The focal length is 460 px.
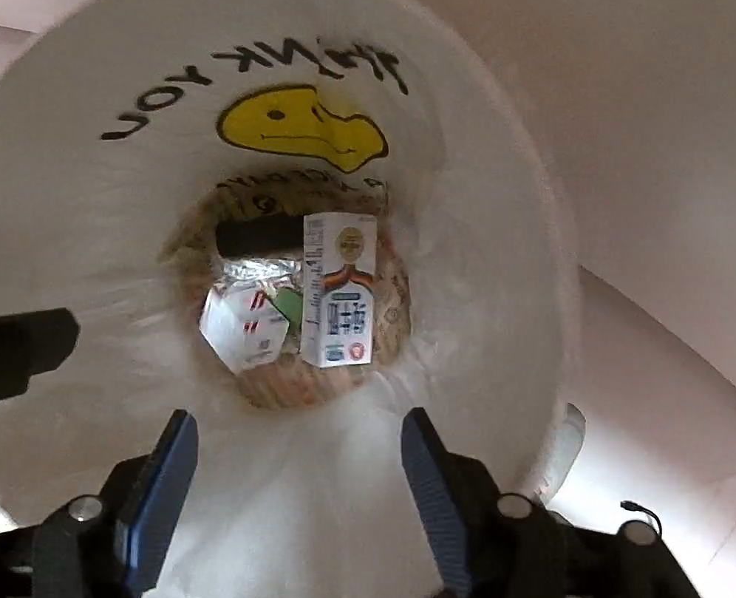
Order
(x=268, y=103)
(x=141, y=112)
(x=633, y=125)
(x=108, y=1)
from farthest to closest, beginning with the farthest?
(x=268, y=103) > (x=141, y=112) > (x=633, y=125) > (x=108, y=1)

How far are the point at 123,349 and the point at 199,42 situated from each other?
0.200 meters

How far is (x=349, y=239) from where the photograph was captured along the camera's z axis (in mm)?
344

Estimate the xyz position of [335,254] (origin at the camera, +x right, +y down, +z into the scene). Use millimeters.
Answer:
(-24, -34, 343)

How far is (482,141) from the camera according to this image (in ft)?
0.440

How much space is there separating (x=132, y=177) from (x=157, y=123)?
1.89 inches

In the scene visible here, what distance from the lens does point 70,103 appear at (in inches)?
6.19

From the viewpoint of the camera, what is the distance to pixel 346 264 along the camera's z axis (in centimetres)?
34.6

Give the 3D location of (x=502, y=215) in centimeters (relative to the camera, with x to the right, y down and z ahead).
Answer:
(4.4, -2.7, 14.0)

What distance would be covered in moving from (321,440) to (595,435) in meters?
0.276

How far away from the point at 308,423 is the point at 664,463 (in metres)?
0.389

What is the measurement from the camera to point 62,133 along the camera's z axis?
0.549ft

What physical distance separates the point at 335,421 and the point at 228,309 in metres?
0.133

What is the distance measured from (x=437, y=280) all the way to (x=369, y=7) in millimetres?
150

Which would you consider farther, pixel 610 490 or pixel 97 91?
pixel 610 490

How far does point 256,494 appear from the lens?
0.230 meters

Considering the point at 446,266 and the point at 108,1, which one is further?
the point at 446,266

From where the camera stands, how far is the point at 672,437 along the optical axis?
392mm

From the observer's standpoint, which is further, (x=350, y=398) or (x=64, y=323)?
(x=350, y=398)

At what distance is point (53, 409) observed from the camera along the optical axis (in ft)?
0.595

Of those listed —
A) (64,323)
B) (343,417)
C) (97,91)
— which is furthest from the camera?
(343,417)

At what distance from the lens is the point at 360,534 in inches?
7.04

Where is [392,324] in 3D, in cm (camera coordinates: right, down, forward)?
(1.9, 2.0, 36.3)
